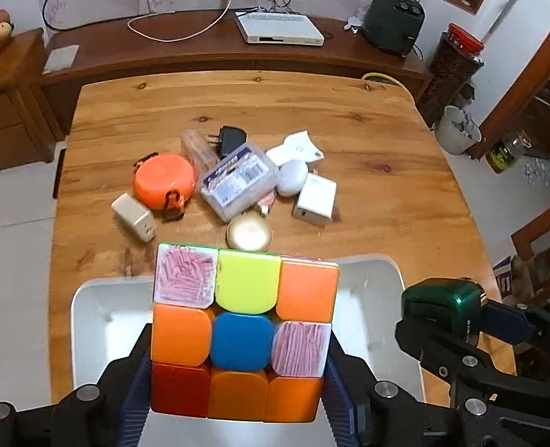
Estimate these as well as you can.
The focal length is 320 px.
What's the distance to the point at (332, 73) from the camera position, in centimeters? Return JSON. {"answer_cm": 122.5}
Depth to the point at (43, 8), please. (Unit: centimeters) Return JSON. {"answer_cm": 84.5}
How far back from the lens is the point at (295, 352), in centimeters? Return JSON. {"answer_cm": 8.7}
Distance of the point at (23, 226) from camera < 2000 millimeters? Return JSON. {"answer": true}
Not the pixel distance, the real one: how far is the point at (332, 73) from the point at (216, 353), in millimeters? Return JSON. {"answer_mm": 1350}
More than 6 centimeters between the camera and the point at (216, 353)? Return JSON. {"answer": true}
